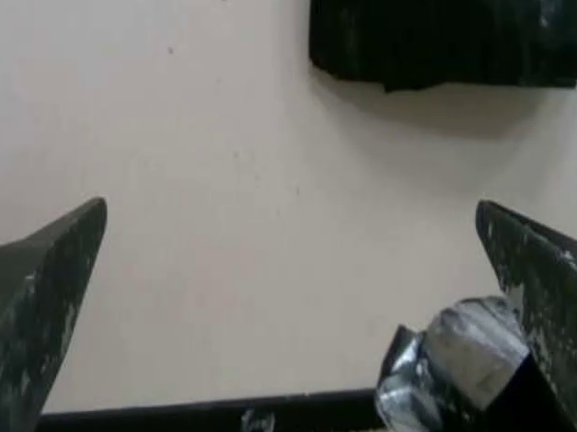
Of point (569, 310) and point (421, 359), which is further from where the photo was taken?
point (421, 359)

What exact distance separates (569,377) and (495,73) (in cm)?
44.7

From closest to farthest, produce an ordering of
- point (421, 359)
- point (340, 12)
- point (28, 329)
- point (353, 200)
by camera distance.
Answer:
1. point (28, 329)
2. point (421, 359)
3. point (340, 12)
4. point (353, 200)

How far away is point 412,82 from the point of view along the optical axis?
49.9cm

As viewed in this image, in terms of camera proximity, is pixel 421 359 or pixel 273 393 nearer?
pixel 421 359

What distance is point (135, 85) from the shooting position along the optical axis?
0.50 m

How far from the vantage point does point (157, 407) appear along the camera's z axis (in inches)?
25.18

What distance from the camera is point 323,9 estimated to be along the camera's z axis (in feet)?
1.57

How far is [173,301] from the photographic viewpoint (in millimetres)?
589

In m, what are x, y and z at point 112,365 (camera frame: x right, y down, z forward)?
(-0.243, 0.156, 0.608)

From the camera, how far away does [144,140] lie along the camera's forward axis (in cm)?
51.7

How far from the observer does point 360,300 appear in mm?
626

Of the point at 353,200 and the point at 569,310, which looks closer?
the point at 569,310

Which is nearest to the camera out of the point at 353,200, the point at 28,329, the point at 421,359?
the point at 28,329

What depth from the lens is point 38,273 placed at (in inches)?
3.22

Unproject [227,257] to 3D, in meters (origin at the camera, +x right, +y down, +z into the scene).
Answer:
(-0.078, 0.041, 0.579)

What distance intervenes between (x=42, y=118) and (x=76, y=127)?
0.125ft

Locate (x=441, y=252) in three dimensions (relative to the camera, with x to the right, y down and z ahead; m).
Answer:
(0.203, 0.037, 0.618)

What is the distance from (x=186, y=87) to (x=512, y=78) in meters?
0.35

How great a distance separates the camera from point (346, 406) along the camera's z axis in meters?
0.68

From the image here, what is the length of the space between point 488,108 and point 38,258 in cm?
57.0

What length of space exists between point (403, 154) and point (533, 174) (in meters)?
0.17

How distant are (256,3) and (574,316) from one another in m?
0.45
